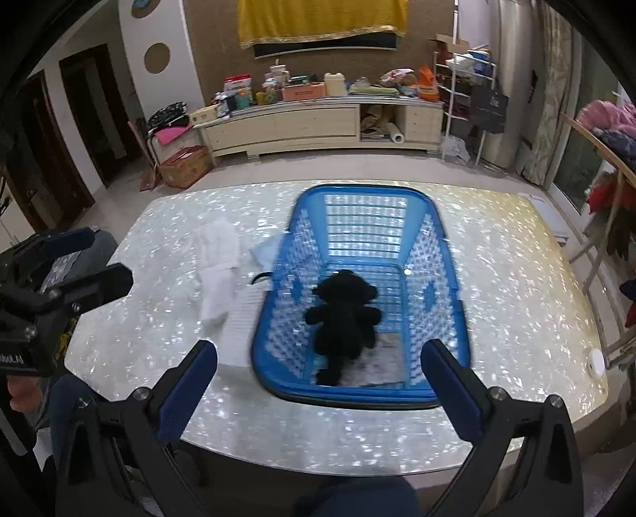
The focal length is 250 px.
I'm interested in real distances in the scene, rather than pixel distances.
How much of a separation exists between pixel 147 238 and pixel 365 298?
56.6 centimetres

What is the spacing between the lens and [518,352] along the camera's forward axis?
263 millimetres

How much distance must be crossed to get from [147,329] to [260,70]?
1.942m

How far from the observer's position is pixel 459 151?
4.762 ft

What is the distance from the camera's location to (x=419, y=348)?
0.265 meters

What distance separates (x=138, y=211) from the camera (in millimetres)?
1519

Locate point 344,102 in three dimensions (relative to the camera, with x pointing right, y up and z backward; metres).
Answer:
(0.158, 1.082, -1.298)

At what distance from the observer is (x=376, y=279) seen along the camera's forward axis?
373 millimetres

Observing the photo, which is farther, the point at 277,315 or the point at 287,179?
the point at 287,179

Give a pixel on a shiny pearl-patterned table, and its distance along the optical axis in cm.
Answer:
(513, 278), 34.5 cm

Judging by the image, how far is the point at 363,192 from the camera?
0.313m

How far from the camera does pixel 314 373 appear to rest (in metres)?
0.284

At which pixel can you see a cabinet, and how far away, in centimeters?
(302,123), 143.4 centimeters

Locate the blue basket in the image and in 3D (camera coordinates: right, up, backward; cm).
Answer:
[370, 201], at (6.9, 9.5, -32.1)

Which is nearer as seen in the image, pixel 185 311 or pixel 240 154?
pixel 185 311

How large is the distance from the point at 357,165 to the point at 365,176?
0.484ft

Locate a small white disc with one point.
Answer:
(596, 364)

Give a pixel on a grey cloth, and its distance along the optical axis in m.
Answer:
[384,362], 0.279 m

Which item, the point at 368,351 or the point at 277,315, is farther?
the point at 368,351

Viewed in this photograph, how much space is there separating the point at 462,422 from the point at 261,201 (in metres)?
0.561

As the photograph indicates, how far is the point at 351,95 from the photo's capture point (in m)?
1.288

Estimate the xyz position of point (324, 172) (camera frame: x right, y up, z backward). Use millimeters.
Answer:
(29, 608, -1433)

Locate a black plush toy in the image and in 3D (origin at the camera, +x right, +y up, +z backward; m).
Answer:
(344, 316), at (0.028, -0.054, -0.279)
